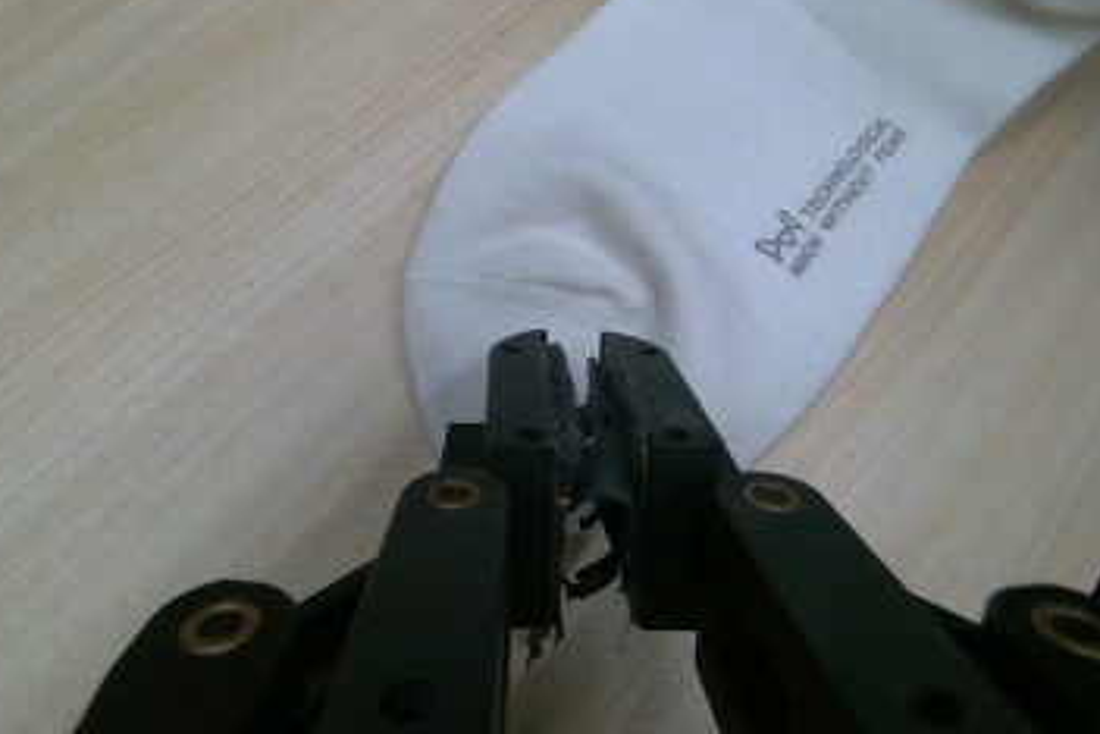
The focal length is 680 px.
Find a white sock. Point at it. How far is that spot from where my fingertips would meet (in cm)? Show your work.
Where the fingertips would meet: at (575, 403), depth ~ 11.4 cm
White sock: at (694, 189), depth ~ 13.2 cm
Ahead = object depth - fingertip depth = 13.2 - 11.4 = 1.8 cm
Right of the fingertips ~ 2.5 cm
Down from the fingertips ~ -4.0 cm
Straight-line distance = sqrt(ahead**2 + right**2 + down**2) = sqrt(1.8**2 + 2.5**2 + (-4.0)**2) = 5.0 cm
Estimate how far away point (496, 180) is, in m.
0.127
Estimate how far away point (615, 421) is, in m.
0.085
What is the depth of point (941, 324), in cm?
12.9
